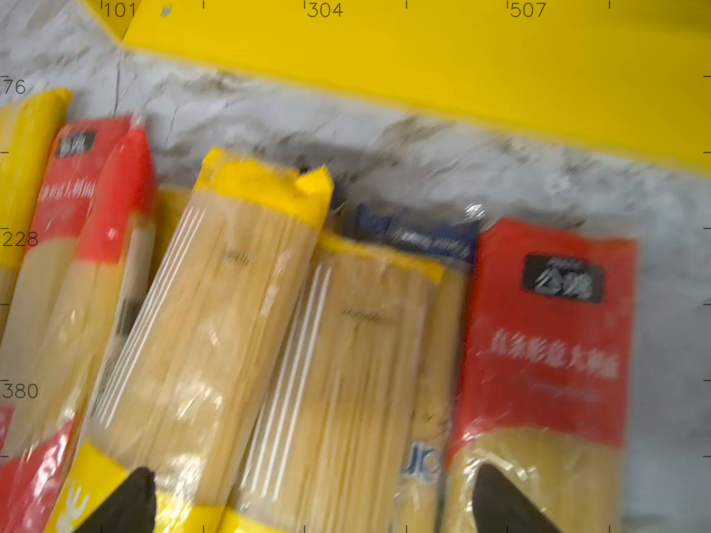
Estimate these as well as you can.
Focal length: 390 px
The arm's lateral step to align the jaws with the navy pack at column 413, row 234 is 0.062 m to the right.
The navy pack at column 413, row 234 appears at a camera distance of 0.233 m.
